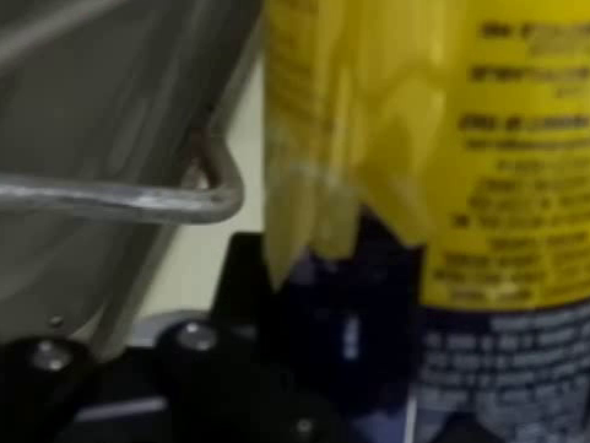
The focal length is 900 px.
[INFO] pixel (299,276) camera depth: 130 millimeters
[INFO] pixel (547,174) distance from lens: 113 millimeters
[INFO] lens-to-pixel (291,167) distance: 126 millimeters
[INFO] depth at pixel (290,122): 123 millimeters
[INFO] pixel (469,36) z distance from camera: 105 millimeters
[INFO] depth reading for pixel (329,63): 114 millimeters
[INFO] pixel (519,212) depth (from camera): 115 millimeters
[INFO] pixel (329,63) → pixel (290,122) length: 12 millimeters
